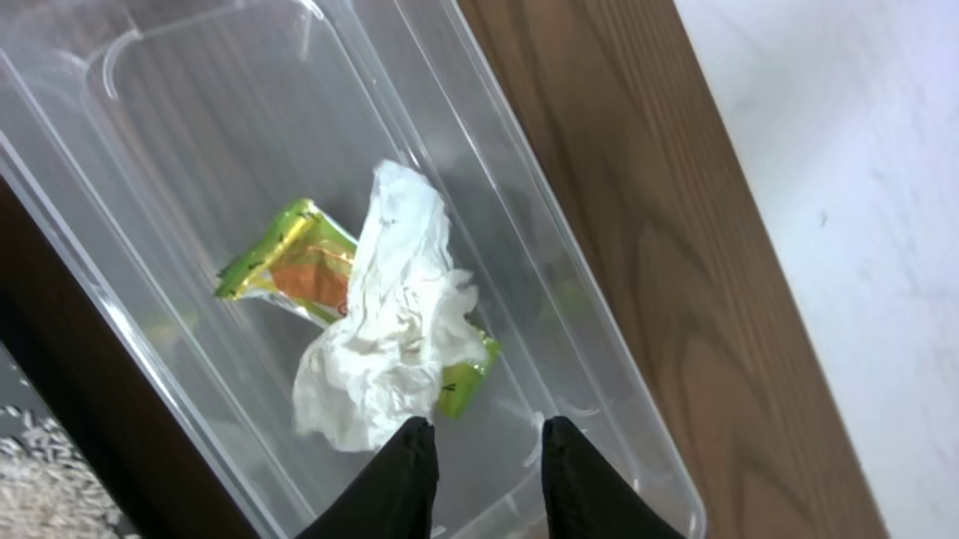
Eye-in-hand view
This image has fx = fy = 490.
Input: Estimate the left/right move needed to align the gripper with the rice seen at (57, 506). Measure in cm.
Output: left by 18.1
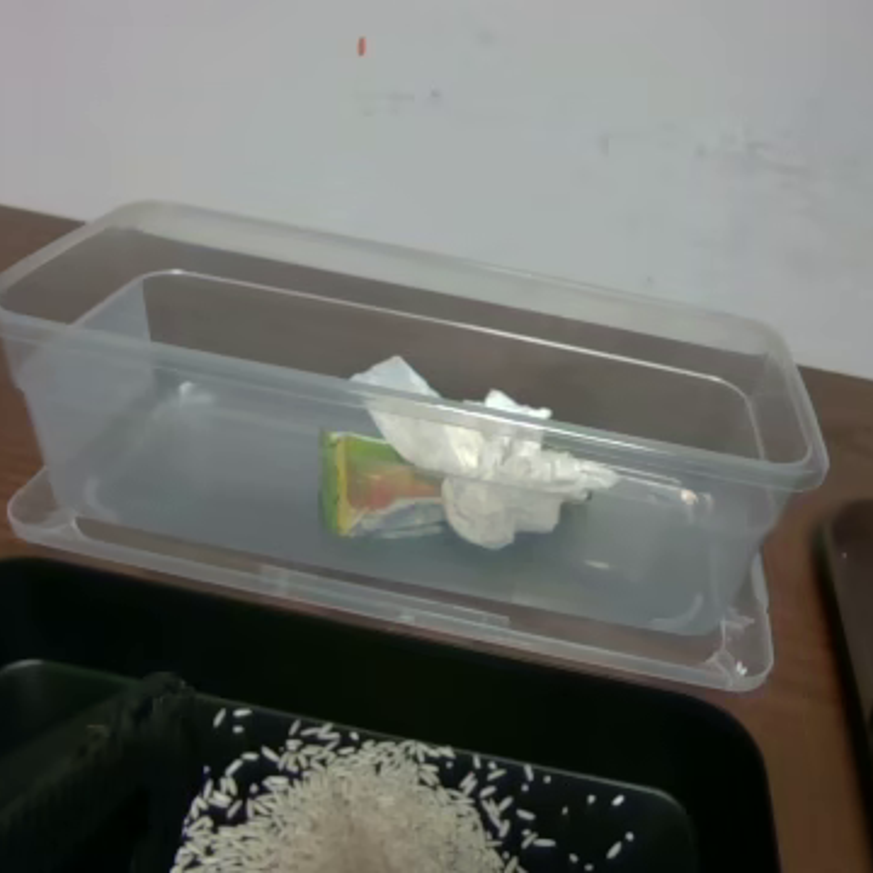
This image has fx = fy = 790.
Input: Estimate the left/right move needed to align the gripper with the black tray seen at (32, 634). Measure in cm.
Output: left by 17.7
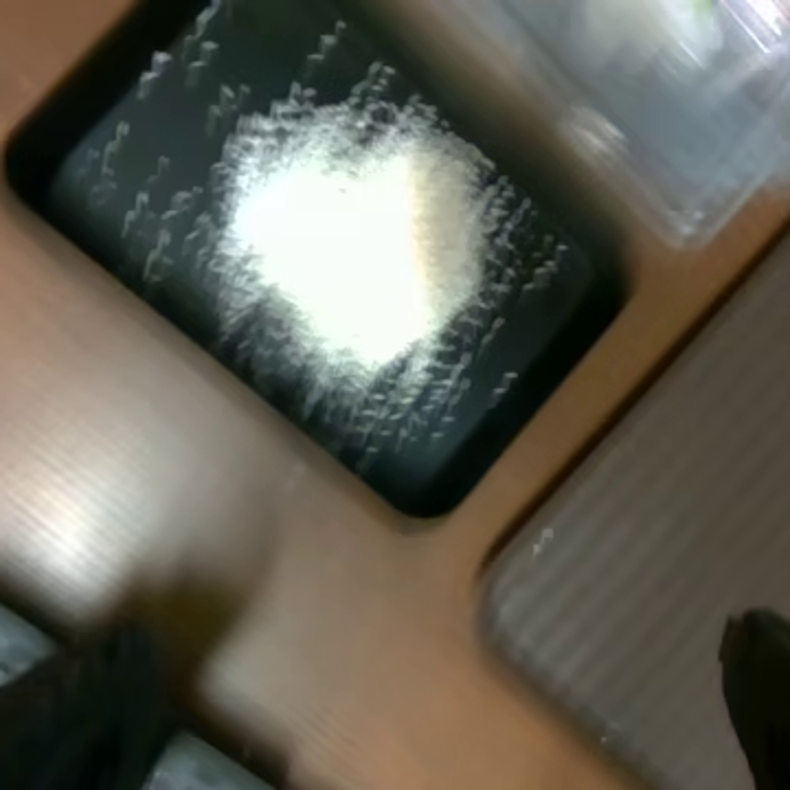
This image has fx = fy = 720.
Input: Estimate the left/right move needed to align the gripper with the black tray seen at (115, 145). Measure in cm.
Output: left by 16.1
